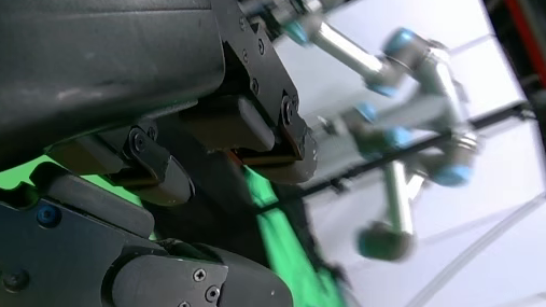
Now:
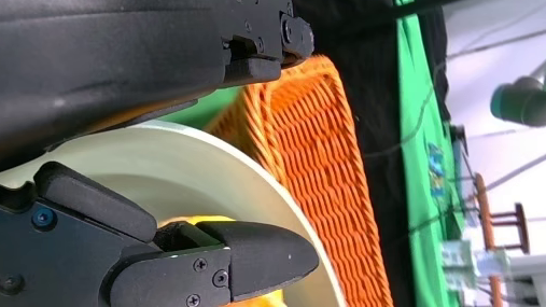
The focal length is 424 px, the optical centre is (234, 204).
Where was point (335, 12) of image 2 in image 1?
[205, 216]
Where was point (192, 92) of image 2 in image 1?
on the gripper
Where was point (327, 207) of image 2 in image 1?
out of view
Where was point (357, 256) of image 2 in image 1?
out of view
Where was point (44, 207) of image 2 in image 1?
on the gripper
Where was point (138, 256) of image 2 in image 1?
on the gripper
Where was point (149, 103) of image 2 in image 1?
on the gripper
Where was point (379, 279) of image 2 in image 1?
out of view
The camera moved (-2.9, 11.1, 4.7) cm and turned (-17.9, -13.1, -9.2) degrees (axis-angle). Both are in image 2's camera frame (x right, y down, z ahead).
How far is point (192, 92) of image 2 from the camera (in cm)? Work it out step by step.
Match in image 1: it moves with the camera, so can't triangulate
Depth by eye ≈ 9.0 cm
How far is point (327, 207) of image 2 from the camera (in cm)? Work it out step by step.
Match in image 1: out of view, so can't triangulate
Depth by eye ≈ 40.4 cm
